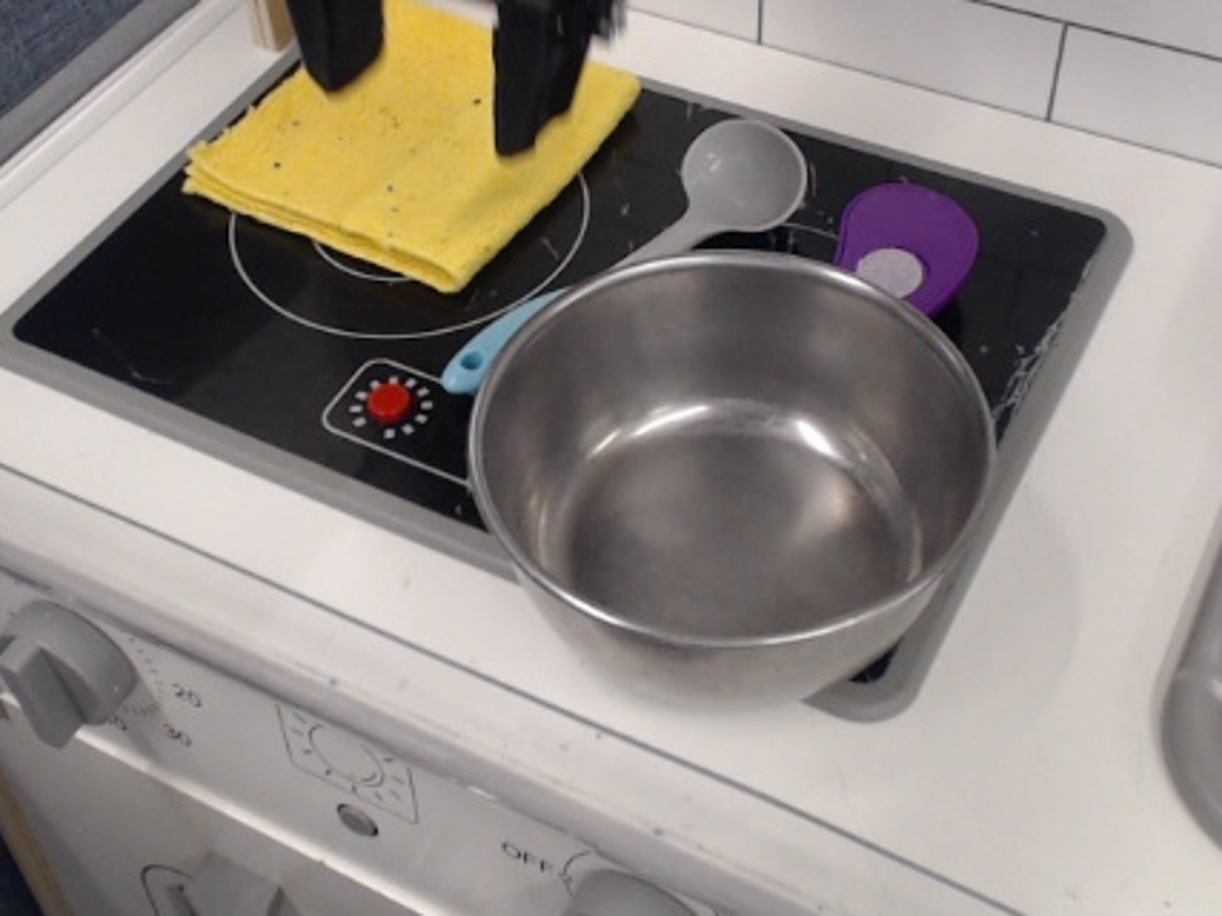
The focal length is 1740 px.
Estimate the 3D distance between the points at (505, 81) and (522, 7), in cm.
2.3
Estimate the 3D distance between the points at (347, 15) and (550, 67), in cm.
7.0
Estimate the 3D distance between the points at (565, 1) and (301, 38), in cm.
8.1
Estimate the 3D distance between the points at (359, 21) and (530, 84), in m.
0.066
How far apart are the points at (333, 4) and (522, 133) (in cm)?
6.2
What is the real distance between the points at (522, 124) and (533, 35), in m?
0.027
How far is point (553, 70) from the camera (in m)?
0.418
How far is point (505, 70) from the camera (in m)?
0.423
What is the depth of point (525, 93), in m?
0.425
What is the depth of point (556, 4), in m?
0.406
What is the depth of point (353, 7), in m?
0.456
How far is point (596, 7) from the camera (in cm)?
41.1
